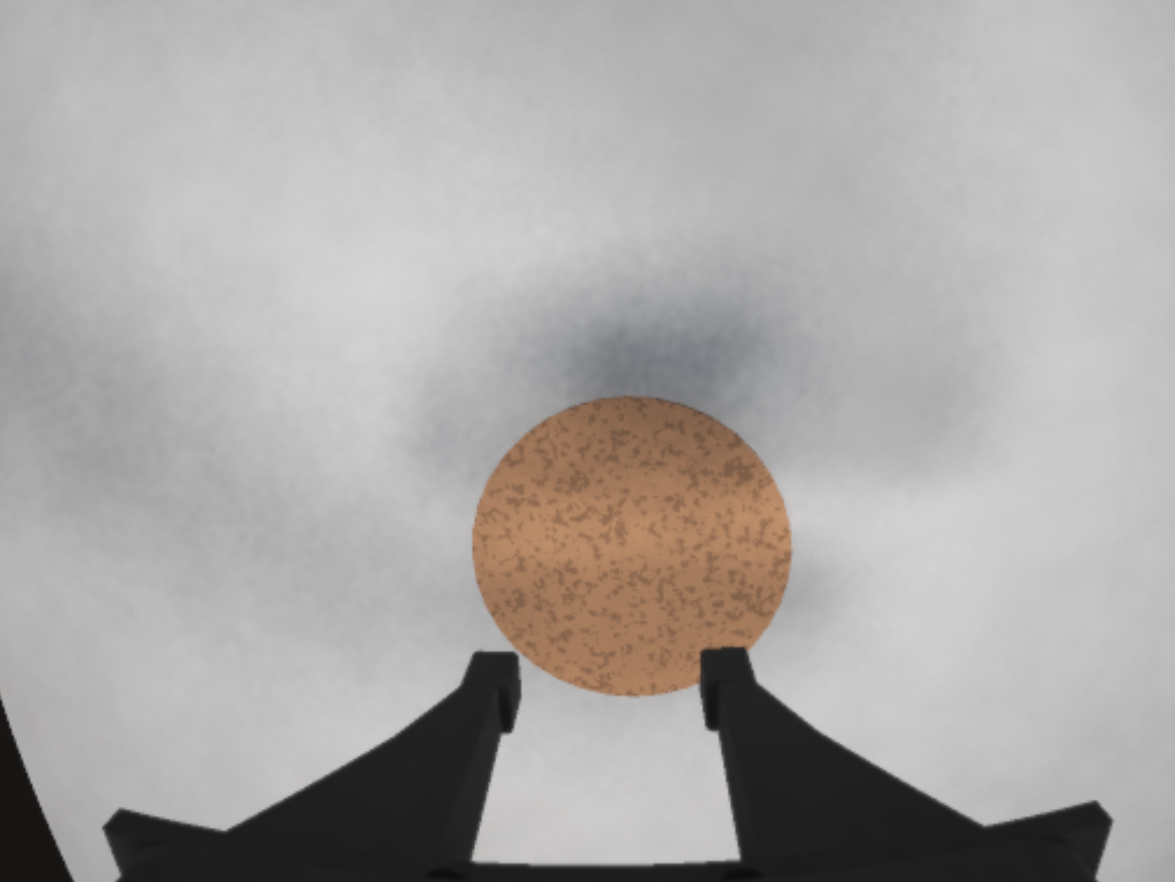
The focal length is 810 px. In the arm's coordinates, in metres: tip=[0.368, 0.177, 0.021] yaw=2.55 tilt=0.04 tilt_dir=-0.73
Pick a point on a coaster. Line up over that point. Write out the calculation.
Coaster: at (631, 545)
Spot straight below the gripper: (628, 527)
Offset right in the image ≈ 0.001 m
Offset up in the image ≈ -0.005 m
Image right, in the arm's axes = (cos(yaw), sin(yaw)) = (cos(2.55), sin(2.55)) = (-0.830, 0.558)
Image up, in the arm's axes = (-sin(yaw), cos(yaw)) = (-0.558, -0.830)
Move = offset right × image right + offset up × image up = 0.001 × (-0.830, 0.558) + (-0.005) × (-0.558, -0.830) = (0.002, 0.005) m
Goal = tip + move = (0.368, 0.177) + (0.002, 0.005) = (0.370, 0.182) m
Distance to move = √(0.002² + 0.005²) = 0.005 m
Already lined up (within 0.02 m)? 0.005 < 0.02, so yes
